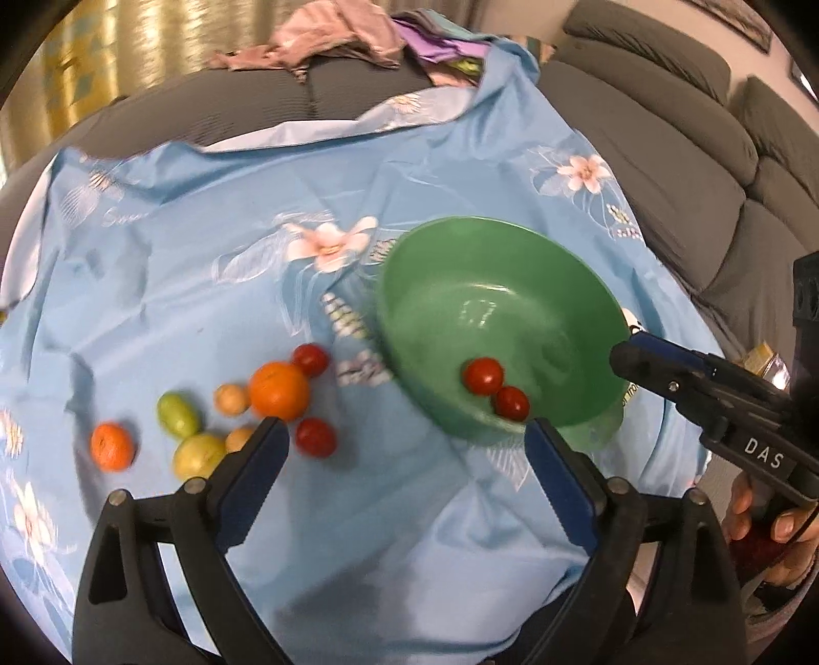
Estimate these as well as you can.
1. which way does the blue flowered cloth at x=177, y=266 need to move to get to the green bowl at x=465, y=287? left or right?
right
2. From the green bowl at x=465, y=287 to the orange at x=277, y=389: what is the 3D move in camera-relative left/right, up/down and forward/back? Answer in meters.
0.144 left; 0.084 down; 0.110 back
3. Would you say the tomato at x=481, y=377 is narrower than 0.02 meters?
no
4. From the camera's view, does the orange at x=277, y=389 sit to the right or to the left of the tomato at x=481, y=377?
left
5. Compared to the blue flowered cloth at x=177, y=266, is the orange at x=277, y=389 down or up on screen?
down
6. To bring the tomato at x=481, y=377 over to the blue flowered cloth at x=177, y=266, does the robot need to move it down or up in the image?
up
